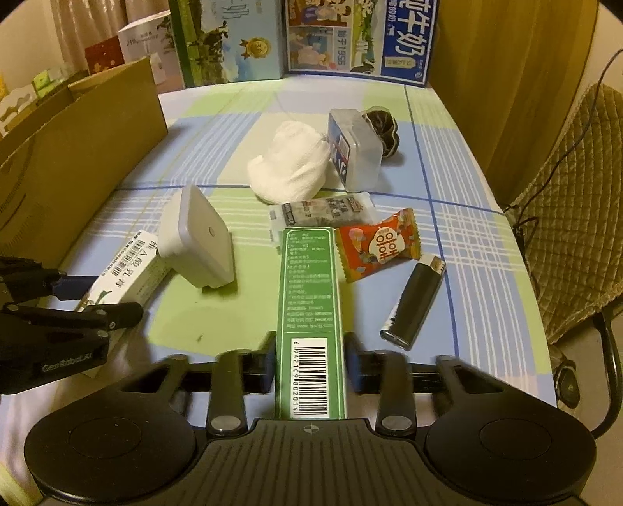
The surface at <535, 191> further away than the surface at <116, 188>?
A. No B. Yes
B

The surface at <190, 50> further away than the surface at <136, 443>?
A. Yes B. No
A

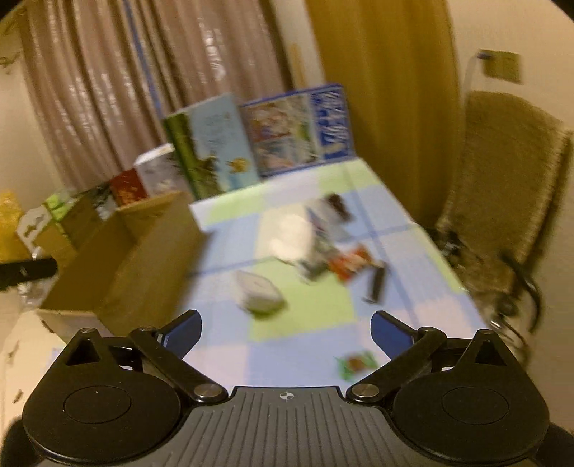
The surface at <60, 228> further away than the surface at <211, 439>?
A. No B. Yes
B

The surface at <392, 200> further away than the surface at <249, 50>?
A. Yes B. No
B

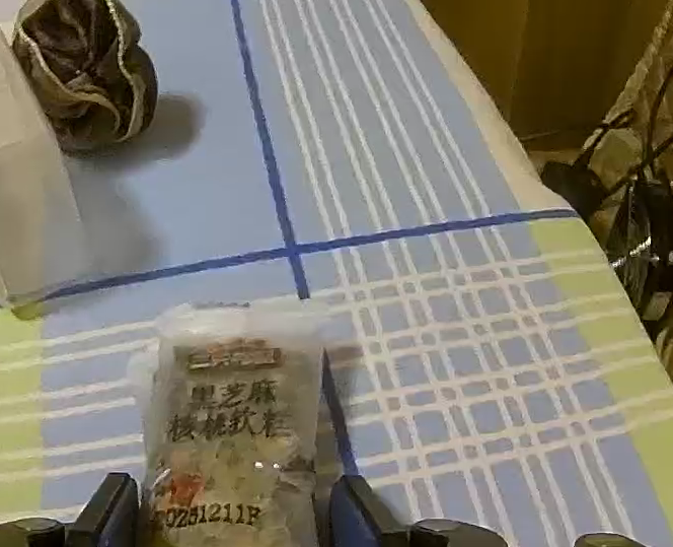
The surface at <388, 429> further away than the surface at <218, 31>?
A. Yes B. No
B

The surface at <263, 18> further away than the surface at <22, 211>?
A. Yes B. No
A

